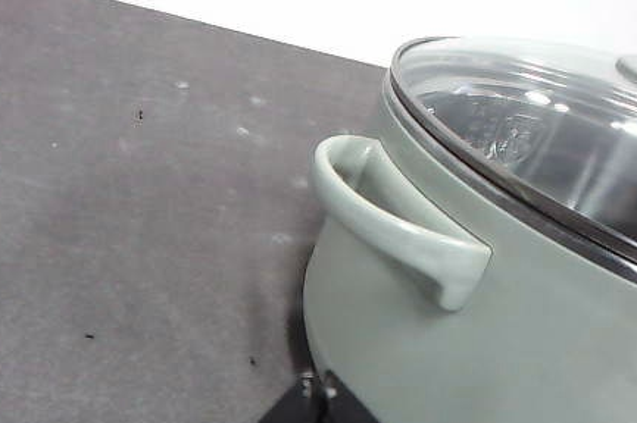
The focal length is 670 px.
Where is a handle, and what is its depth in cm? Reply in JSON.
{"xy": [433, 246], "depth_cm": 20.1}
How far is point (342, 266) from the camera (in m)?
0.27
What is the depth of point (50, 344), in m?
0.28
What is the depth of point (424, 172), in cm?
21.6
